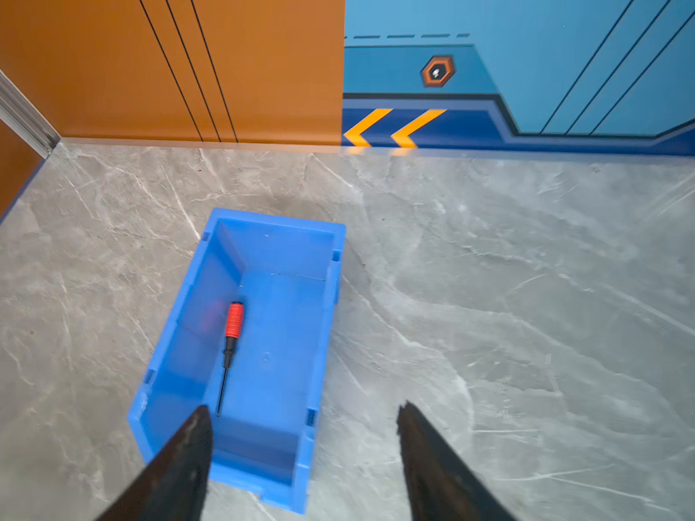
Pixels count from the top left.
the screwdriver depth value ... 36.5 cm
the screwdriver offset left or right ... left 8.6 cm
